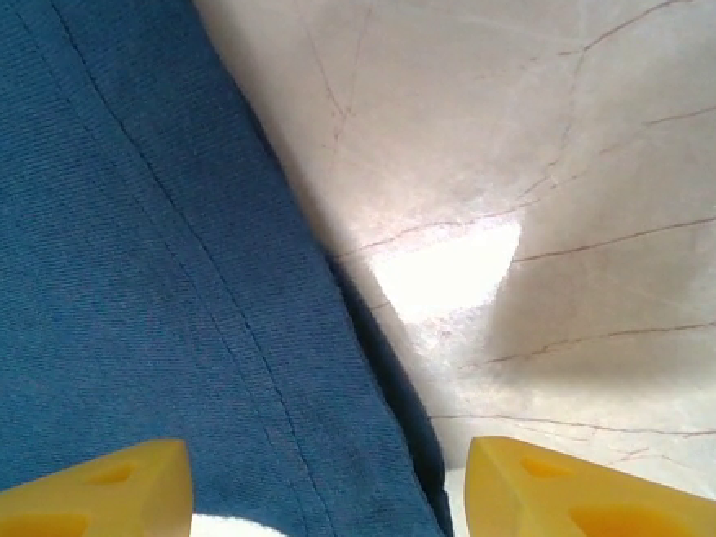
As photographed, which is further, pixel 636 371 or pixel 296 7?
pixel 636 371

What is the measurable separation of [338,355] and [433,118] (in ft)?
0.133

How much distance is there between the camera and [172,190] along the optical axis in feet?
0.291

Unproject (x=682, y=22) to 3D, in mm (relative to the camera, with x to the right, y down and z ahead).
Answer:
(34, -26, 68)

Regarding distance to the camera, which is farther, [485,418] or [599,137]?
[485,418]

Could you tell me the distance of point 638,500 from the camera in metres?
0.074

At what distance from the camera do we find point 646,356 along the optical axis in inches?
3.70

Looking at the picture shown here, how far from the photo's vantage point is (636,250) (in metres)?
0.085

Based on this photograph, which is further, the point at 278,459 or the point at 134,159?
the point at 278,459

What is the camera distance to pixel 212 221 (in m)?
0.091

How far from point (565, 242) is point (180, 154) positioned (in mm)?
53

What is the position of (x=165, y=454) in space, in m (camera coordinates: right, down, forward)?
(-0.025, 0.024, 0.084)

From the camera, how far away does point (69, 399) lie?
11.7cm

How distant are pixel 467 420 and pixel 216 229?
53 mm

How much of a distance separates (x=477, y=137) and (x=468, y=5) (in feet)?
0.053

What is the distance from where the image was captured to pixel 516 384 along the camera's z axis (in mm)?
103

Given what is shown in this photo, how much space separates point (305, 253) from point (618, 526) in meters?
0.051

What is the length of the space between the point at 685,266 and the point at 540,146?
25mm

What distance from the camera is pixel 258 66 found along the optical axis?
3.20 inches

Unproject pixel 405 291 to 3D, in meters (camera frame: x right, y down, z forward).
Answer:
(0.007, 0.003, 0.097)

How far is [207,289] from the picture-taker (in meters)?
0.098
